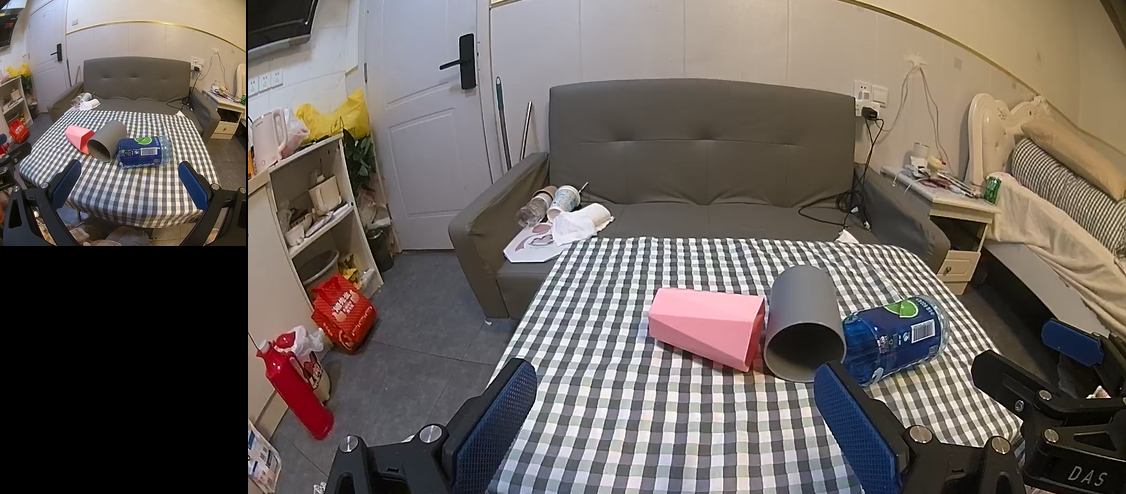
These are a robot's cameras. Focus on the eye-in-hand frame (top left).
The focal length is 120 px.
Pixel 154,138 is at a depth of 257 mm.
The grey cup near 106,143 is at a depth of 251 mm.
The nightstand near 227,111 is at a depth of 945 mm.
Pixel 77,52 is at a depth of 1175 mm.
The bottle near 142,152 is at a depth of 233 mm.
